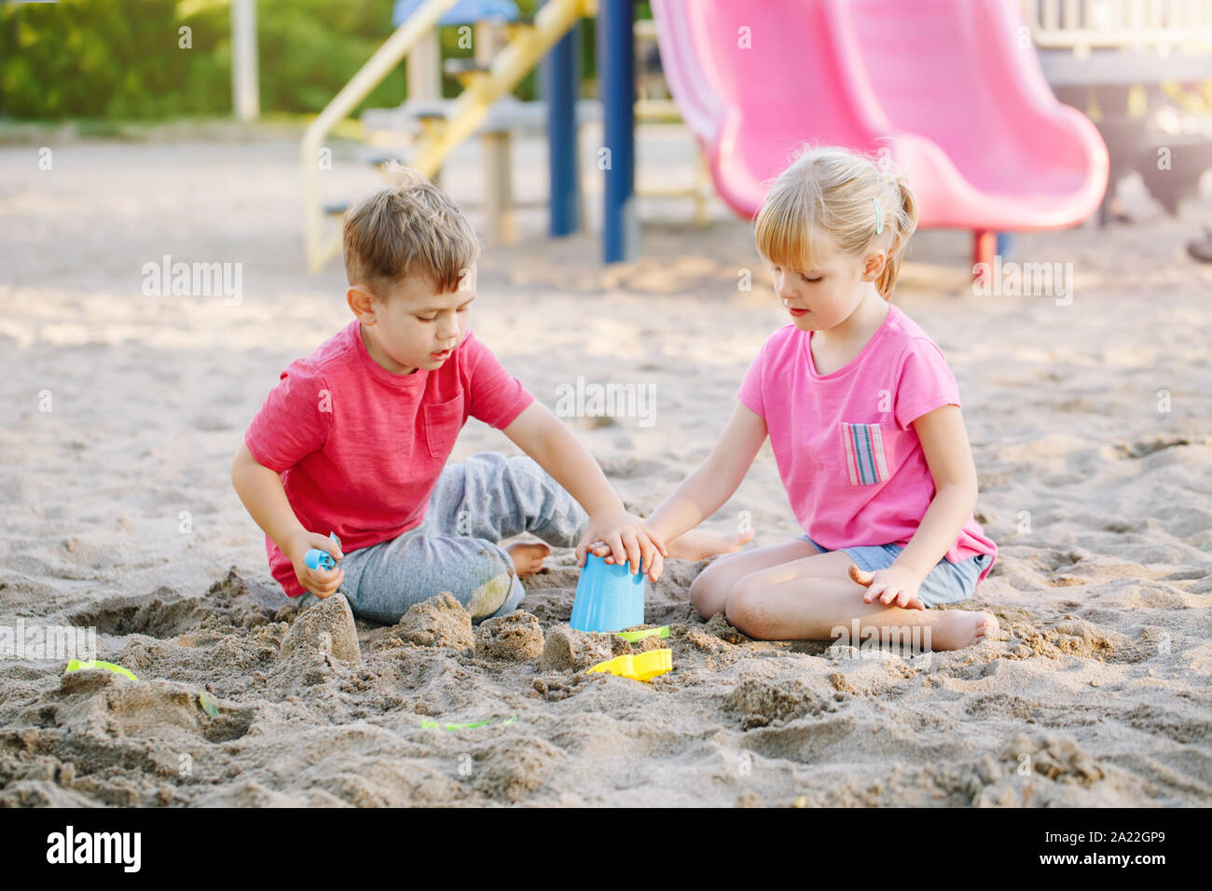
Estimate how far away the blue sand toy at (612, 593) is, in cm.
234.8
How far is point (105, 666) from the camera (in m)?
2.090
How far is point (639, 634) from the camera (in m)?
2.346
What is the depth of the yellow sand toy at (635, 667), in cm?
213.3
